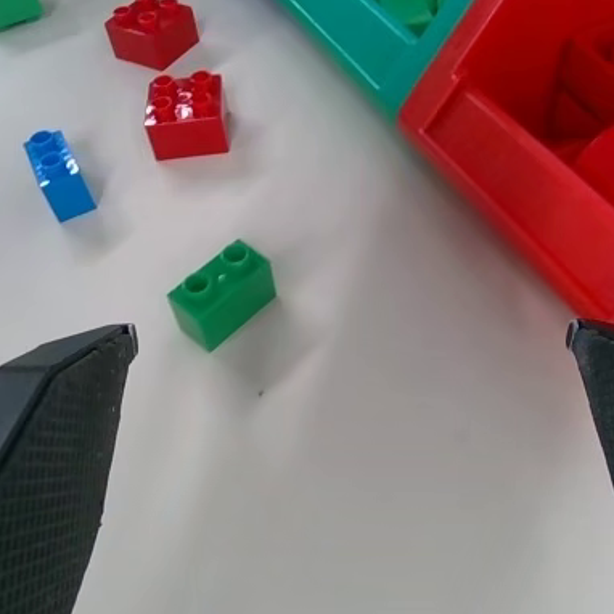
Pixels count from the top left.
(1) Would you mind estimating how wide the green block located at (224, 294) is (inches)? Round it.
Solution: About 1 in.
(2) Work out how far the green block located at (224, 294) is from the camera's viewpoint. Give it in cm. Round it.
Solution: The green block located at (224, 294) sits about 20 cm away.
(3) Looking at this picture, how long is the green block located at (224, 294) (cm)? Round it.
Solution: It comes to about 4 cm.
